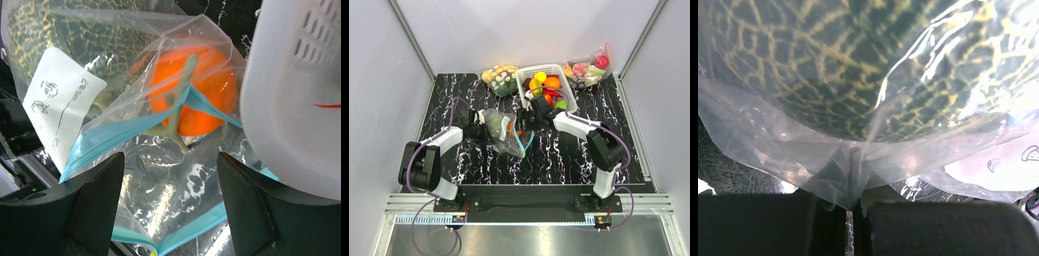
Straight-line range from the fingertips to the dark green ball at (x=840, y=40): 9.0 centimetres.
